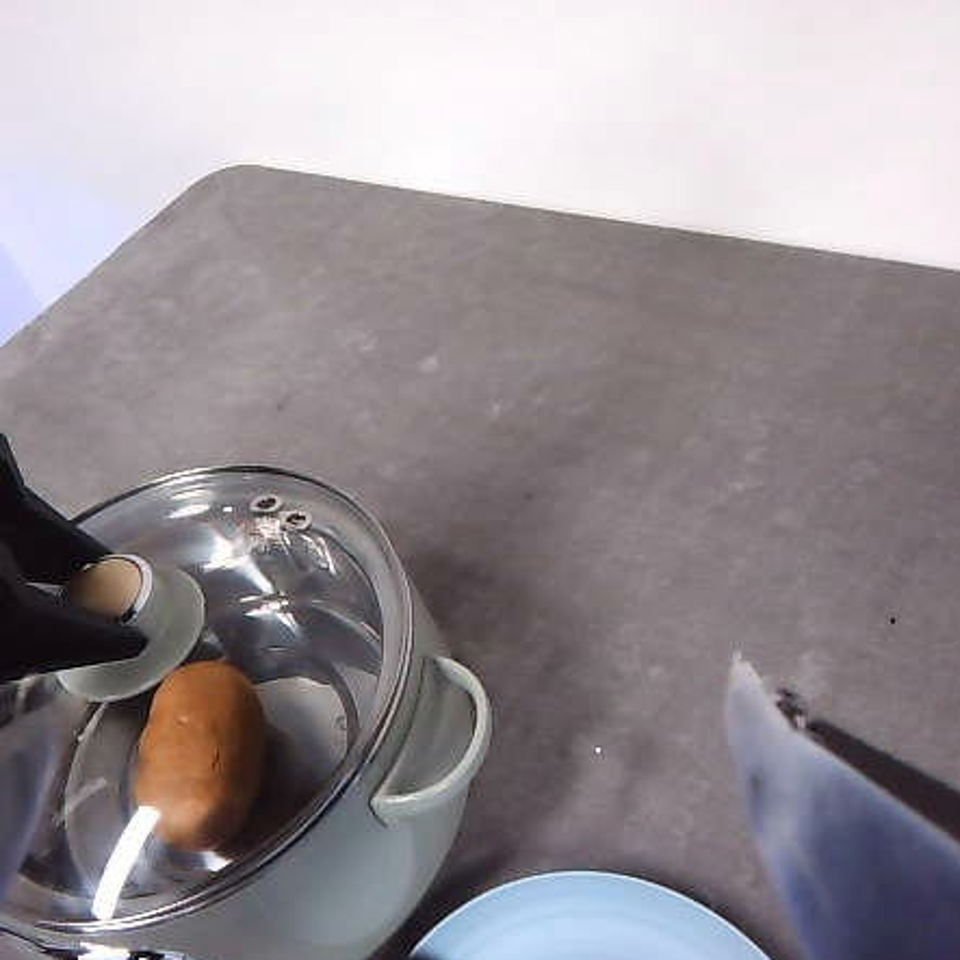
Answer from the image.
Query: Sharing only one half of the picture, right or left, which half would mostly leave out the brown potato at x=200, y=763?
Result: Right
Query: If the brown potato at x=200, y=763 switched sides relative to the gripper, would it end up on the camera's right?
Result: Yes
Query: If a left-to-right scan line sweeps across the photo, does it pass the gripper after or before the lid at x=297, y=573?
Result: After
